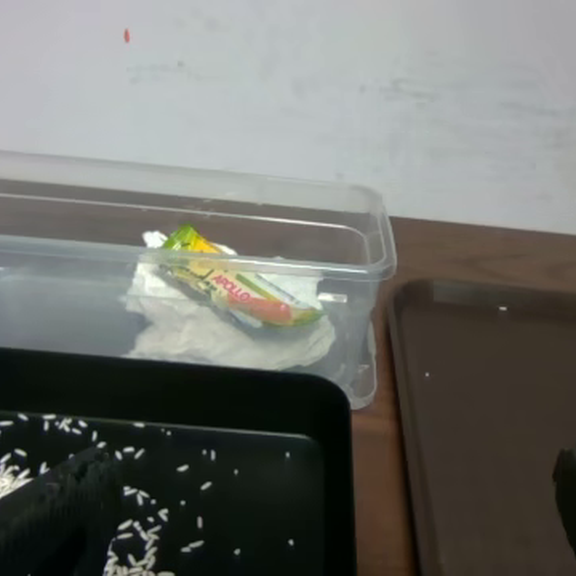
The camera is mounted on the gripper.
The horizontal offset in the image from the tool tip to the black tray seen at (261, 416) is 4.4 cm left.
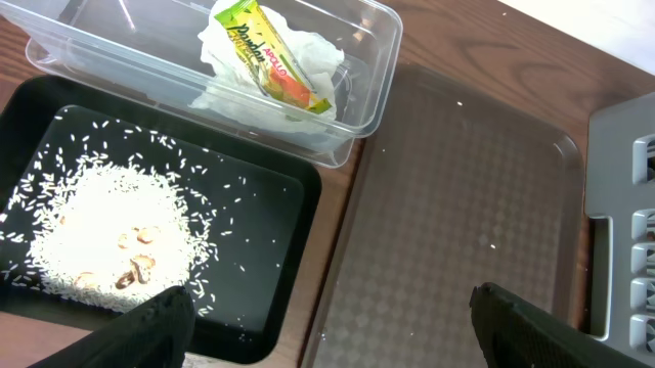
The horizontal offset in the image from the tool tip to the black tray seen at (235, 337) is 8.8 cm left.
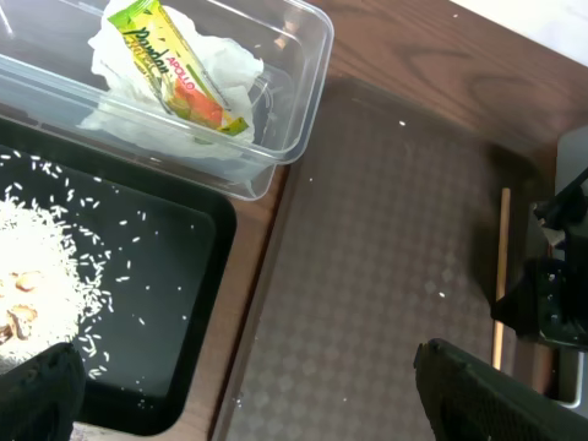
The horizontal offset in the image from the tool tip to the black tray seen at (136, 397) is 8.7 cm left.
